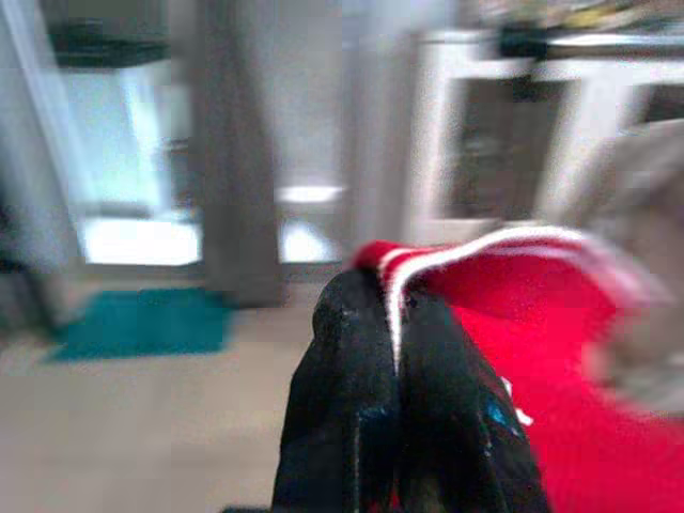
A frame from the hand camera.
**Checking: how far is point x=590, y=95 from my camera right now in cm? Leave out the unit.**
85.4

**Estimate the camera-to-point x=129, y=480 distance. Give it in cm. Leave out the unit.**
90.2

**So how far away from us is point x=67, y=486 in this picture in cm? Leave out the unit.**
89.2

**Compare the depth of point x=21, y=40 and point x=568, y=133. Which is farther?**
point x=21, y=40

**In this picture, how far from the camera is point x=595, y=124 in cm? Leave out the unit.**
87.3

